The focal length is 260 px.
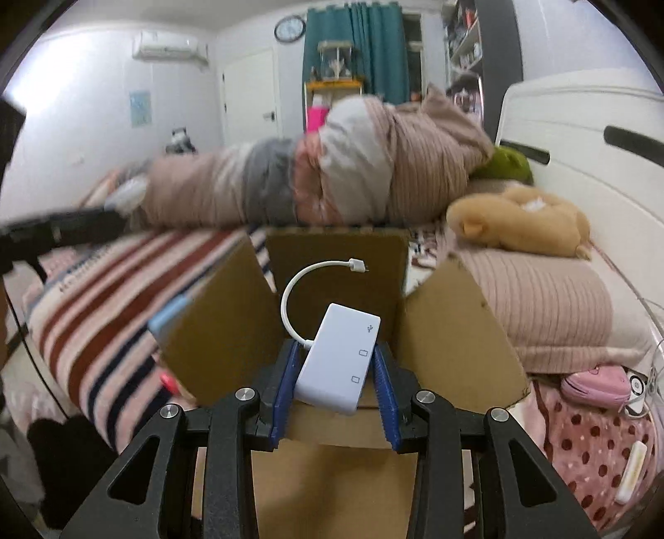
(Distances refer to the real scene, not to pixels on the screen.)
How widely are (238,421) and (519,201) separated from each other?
0.65 m

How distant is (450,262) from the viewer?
20.7 cm

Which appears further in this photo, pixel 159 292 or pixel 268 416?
pixel 159 292

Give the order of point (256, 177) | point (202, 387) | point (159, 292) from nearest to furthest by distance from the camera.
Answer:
point (202, 387) → point (159, 292) → point (256, 177)

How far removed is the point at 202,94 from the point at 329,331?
369.2cm

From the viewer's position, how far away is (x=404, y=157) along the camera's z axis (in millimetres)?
518

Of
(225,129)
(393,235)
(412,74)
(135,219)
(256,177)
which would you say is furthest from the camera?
(225,129)

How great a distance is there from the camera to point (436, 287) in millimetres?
207

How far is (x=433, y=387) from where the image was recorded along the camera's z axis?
153mm

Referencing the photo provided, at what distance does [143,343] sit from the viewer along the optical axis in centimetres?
33.2

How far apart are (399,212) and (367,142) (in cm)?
20.3

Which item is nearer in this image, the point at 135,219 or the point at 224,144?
the point at 135,219

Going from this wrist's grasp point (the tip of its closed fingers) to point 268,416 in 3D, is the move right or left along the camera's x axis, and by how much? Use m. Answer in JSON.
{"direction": "left", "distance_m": 0.021}

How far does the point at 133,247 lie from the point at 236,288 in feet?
2.43

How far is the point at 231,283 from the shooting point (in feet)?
0.62

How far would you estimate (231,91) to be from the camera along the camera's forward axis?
2528mm

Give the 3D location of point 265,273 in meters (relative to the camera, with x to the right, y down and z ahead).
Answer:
(-0.132, -0.018, 0.501)

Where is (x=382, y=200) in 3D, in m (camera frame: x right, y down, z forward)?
(0.124, -0.201, 0.595)

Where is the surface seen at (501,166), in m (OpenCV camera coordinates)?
(0.522, -0.361, 0.597)

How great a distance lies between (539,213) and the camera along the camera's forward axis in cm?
34.7

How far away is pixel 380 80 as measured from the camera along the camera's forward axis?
6.789ft

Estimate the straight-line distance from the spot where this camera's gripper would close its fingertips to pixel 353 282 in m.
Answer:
0.12

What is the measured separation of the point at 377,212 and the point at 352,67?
252.1 centimetres

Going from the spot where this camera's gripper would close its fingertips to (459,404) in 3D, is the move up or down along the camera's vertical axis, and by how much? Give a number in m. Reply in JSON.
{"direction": "down", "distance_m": 0.037}

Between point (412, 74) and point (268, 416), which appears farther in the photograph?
point (412, 74)

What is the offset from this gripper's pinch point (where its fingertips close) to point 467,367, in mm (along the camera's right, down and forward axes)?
(84, 16, 8)

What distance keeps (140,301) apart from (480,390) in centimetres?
57.4
